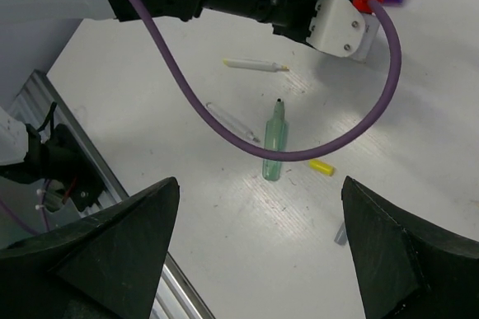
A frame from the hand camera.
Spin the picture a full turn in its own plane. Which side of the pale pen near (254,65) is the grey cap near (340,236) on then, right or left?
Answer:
right
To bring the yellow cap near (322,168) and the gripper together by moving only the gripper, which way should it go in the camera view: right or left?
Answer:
right
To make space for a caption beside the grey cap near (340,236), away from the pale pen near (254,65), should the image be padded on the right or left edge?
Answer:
right
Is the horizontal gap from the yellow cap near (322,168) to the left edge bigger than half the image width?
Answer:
yes
